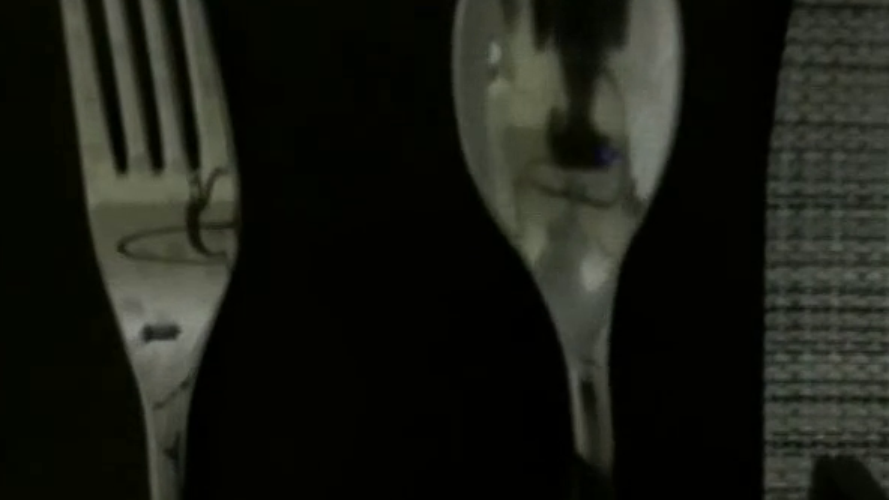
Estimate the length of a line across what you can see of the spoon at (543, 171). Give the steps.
Real span ≈ 2.8 cm
Opposite edges: (469, 166), (659, 181)
Apparent span = √((659 - 469)² + (181 - 166)²) = 191 px
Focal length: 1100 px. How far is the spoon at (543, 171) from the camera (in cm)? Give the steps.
Distance from the camera = focal length × real span / apparent span = 1100 × 2.8 / 191 = 16.1 cm
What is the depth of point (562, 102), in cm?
15.8
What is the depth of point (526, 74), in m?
0.158
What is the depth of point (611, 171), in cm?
16.0
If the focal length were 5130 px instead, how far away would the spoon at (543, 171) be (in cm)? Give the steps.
Distance from the camera = focal length × real span / apparent span = 5130 × 2.8 / 191 = 75.2 cm
